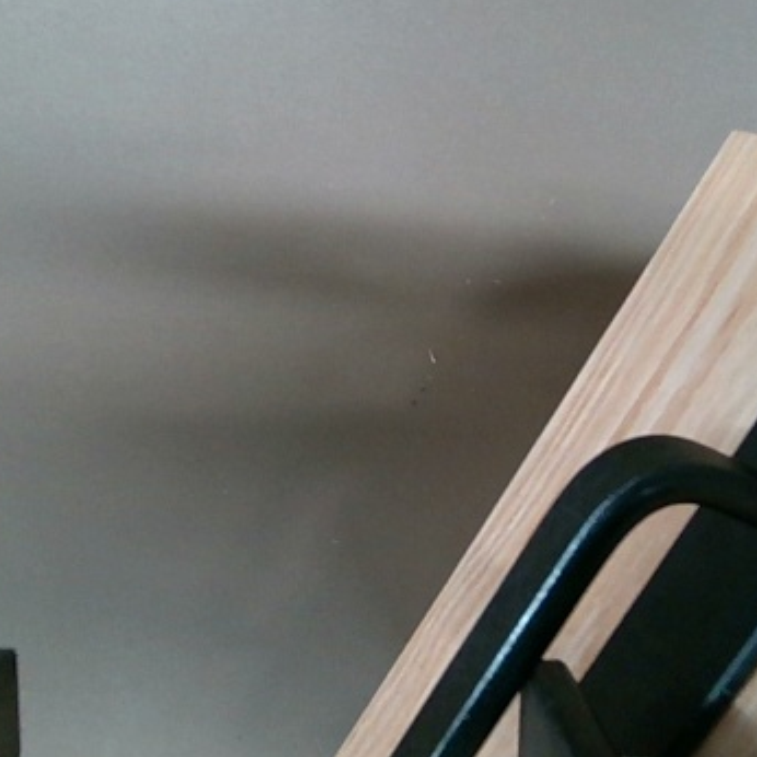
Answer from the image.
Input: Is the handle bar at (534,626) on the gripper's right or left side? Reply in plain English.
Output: Relative to my fingers, the handle bar at (534,626) is on my right.
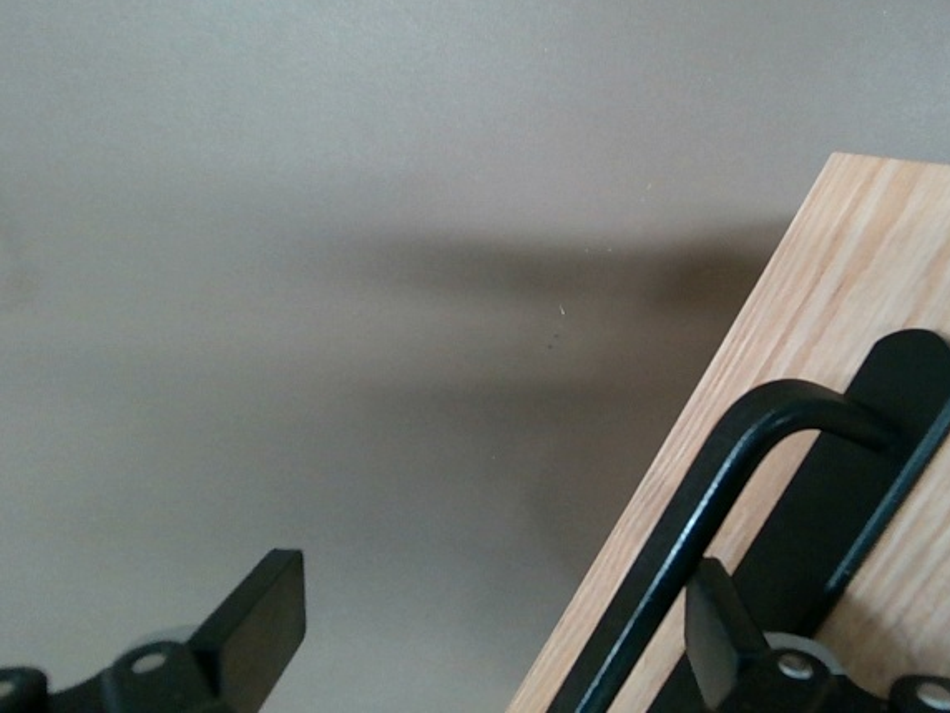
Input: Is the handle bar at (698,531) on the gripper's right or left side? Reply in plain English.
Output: Relative to my fingers, the handle bar at (698,531) is on my right.
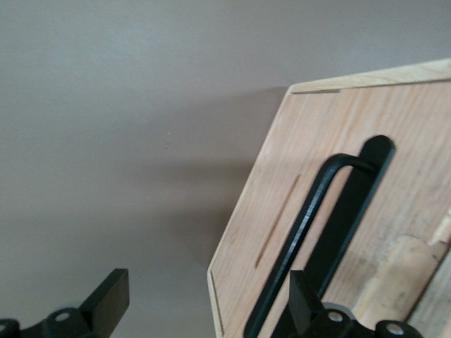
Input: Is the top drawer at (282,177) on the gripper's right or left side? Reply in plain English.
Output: Relative to my fingers, the top drawer at (282,177) is on my right.
